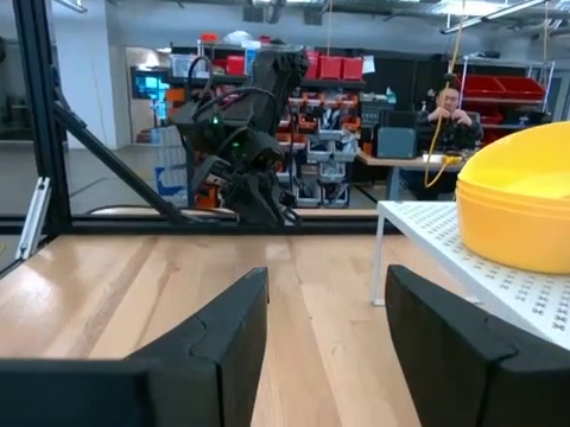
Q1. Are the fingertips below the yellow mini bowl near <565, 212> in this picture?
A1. yes

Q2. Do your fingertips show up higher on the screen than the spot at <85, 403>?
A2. yes

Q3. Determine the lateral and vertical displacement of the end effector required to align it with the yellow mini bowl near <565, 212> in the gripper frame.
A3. 17.3 centimeters right, 3.0 centimeters down

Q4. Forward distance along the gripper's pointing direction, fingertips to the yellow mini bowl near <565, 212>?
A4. 14.0 centimeters

